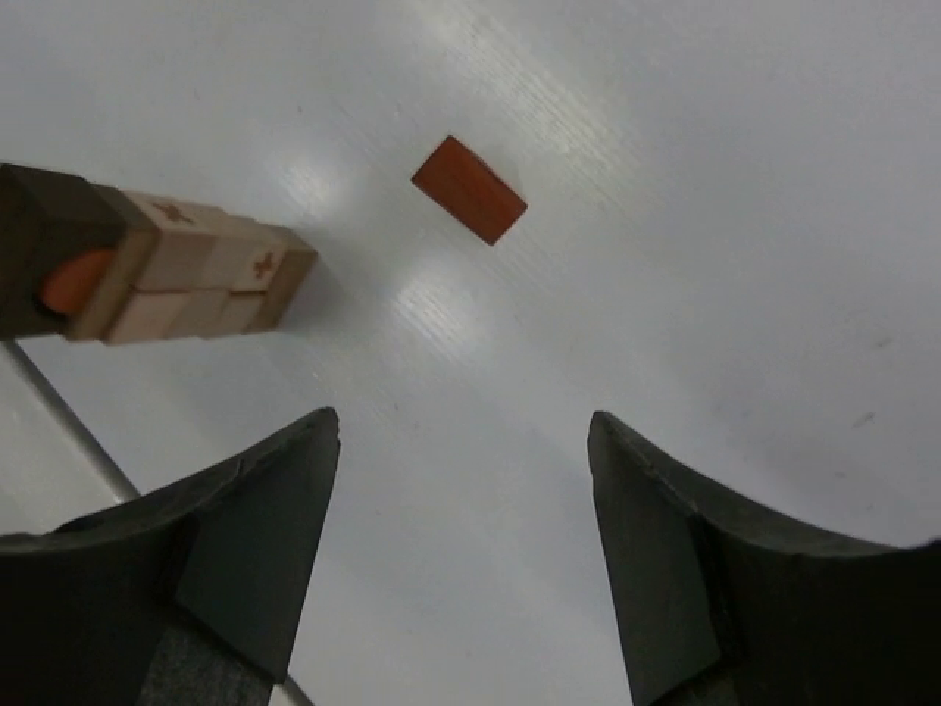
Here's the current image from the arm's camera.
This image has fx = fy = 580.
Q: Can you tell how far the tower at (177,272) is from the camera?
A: 25.2 centimeters or so.
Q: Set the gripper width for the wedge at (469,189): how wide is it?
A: Just about 3.0 centimeters.
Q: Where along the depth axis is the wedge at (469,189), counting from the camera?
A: It's about 29.1 centimeters away.
